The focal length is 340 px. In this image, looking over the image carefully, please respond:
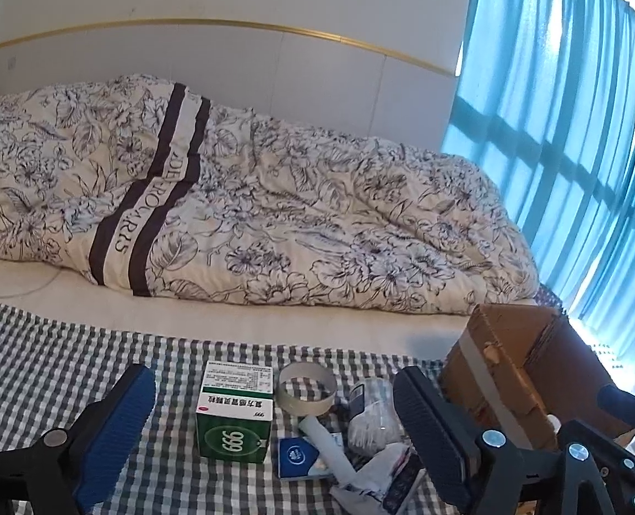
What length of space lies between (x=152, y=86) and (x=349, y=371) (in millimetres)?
849

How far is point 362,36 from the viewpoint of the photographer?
1.091 meters

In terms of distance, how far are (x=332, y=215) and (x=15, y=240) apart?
0.729 meters

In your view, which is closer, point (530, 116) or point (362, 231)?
point (362, 231)

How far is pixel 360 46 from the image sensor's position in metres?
1.108

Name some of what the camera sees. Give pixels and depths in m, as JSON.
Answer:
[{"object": "checked cloth", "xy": [28, 373], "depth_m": 0.322}]

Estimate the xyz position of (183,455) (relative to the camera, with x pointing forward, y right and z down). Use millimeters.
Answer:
(315, -147, 225)

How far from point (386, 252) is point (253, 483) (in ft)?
1.672

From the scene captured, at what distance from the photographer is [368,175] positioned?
0.871 m

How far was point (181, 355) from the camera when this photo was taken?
0.450 m

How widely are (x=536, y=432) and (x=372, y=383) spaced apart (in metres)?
0.221

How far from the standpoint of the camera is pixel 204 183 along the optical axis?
797 millimetres

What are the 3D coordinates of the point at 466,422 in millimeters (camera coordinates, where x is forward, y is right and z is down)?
(83, 44, 46)

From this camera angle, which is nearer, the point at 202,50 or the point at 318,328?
the point at 318,328

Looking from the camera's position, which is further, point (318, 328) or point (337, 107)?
point (337, 107)

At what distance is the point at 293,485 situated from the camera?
31.8 cm

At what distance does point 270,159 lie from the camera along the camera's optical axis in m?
0.881

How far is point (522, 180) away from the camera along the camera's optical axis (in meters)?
1.520
